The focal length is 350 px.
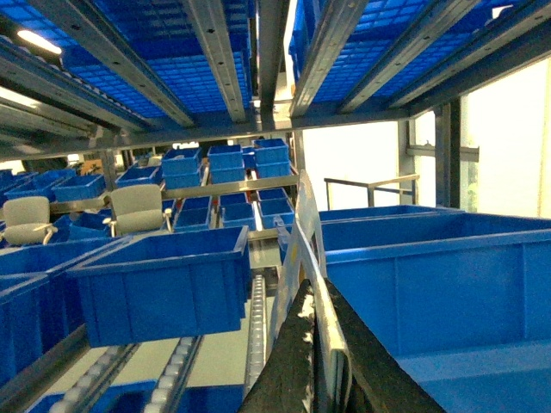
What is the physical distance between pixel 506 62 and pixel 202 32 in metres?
0.574

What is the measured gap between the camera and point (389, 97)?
0.991 m

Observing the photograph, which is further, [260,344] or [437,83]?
[437,83]

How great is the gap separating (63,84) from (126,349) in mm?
524

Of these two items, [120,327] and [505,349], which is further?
[120,327]

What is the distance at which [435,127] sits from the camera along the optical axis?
0.988 m

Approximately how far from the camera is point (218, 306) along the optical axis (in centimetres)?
71.2

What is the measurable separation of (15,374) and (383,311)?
0.625m

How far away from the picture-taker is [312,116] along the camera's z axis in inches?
40.30

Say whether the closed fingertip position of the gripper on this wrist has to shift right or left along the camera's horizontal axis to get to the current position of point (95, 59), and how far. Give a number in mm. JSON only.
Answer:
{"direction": "left", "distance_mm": 312}

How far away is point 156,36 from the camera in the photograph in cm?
53.0

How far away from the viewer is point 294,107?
35.23 inches

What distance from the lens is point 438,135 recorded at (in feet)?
3.191

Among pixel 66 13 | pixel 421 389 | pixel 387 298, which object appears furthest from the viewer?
pixel 387 298

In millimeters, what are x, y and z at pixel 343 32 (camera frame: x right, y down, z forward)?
(87, -262, 494)

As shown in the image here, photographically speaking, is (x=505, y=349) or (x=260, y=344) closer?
(x=505, y=349)

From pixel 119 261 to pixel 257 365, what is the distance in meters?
0.476

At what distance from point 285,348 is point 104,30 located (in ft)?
1.646

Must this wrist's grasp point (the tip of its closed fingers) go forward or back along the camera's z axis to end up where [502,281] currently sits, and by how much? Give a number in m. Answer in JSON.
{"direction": "forward", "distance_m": 0.396}

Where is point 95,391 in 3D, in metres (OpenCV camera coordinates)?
(-0.321, 0.304, 0.586)

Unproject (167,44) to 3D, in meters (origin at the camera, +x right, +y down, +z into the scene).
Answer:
(-0.185, -0.272, 0.550)

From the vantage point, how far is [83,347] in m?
0.716

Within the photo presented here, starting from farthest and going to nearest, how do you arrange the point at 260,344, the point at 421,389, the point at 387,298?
the point at 260,344, the point at 387,298, the point at 421,389

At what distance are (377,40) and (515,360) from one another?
1.815 feet

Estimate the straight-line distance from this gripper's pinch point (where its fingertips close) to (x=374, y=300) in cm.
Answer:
41.0

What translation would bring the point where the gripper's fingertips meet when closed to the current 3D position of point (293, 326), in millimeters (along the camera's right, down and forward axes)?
(-6, 2, -24)

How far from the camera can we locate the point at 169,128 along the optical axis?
3.257 ft
